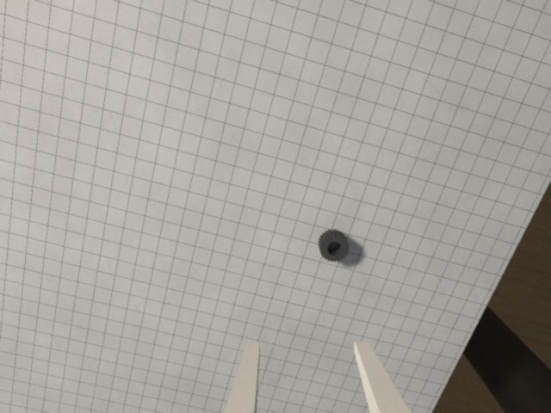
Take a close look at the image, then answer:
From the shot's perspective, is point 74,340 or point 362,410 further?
point 362,410

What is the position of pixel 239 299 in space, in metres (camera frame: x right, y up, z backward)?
(-0.035, -0.091, -0.369)

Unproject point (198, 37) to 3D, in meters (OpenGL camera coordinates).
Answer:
(-0.061, 0.133, -0.299)

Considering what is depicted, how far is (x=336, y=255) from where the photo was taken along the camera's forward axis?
1.110 feet

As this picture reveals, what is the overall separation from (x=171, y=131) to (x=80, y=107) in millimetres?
76

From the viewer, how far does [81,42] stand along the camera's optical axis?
0.300 m

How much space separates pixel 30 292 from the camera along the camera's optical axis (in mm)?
366

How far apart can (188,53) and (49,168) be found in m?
0.157

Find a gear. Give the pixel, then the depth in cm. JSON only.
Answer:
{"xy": [334, 251], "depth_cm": 34.6}

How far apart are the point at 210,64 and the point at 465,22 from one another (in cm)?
20.2

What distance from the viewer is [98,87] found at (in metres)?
0.310

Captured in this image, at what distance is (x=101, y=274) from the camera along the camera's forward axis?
1.181 feet

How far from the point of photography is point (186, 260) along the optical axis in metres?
0.356

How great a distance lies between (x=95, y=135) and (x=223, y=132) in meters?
0.108

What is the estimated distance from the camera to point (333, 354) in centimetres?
38.8

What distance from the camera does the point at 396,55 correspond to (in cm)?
30.3
